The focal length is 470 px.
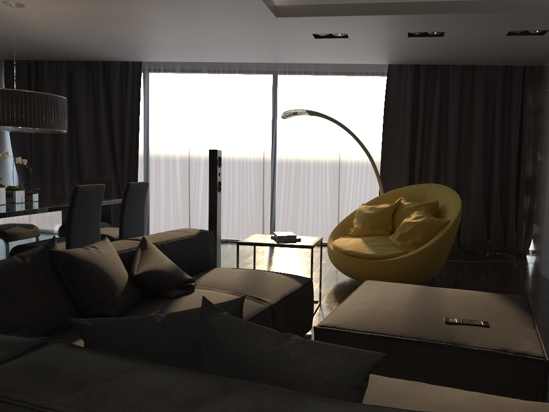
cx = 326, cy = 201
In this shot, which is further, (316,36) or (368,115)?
(368,115)

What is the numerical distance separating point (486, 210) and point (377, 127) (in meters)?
1.89

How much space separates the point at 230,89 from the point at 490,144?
3720 millimetres

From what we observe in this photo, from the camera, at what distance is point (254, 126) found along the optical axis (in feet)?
22.2

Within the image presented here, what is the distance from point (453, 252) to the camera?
21.5 feet

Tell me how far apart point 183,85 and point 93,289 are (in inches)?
206

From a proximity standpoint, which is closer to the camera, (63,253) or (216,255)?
(63,253)

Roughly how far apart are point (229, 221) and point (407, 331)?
16.6ft

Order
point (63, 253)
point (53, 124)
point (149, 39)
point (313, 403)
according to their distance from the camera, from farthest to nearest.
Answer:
point (149, 39) > point (53, 124) > point (63, 253) > point (313, 403)

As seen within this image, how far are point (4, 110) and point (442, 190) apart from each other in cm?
398

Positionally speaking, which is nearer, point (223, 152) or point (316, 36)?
point (316, 36)

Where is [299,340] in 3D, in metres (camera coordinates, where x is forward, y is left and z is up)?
(1.15, 0.07, -0.34)

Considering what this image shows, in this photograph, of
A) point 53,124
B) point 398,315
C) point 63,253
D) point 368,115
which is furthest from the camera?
point 368,115

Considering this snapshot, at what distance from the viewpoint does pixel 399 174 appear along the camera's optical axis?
636 cm

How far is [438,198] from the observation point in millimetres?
4818

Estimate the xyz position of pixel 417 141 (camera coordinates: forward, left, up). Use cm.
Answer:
(631, -122, 79)

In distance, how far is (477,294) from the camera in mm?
2790

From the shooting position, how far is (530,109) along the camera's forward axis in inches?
245

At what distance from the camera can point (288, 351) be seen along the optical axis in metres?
1.11

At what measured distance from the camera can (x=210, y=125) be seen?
22.4 feet

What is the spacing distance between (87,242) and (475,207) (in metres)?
4.70

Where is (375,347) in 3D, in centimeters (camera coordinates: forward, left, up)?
(219, -23, -68)

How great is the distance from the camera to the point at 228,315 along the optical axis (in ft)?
3.90
